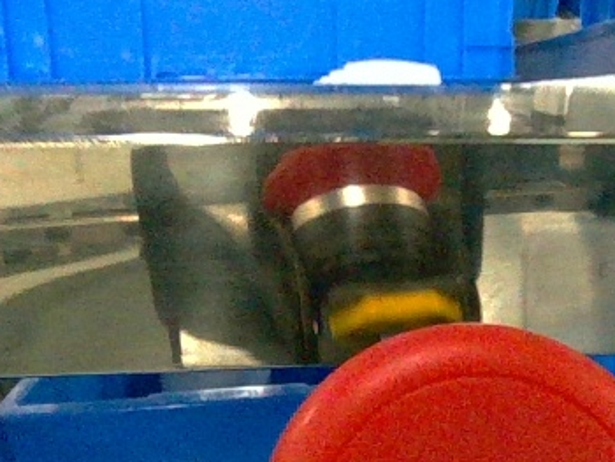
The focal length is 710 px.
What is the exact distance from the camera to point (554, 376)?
61mm

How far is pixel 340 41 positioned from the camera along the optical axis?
0.53 m

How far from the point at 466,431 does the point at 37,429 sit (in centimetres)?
52.2

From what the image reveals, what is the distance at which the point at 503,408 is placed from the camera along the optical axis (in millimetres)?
60

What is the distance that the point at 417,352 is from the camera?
0.06 m

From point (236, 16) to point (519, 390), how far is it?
0.50 metres

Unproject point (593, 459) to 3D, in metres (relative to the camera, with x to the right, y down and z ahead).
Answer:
(0.025, 0.020, 0.060)

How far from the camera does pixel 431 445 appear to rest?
60mm

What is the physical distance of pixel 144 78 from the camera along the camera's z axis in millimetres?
529

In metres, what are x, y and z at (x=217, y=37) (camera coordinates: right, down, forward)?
(-0.064, -0.138, 0.529)

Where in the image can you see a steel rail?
(304, 238)

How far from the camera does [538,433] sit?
0.06 meters

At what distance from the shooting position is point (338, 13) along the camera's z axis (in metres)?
0.53

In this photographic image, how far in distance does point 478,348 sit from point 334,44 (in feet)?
1.63
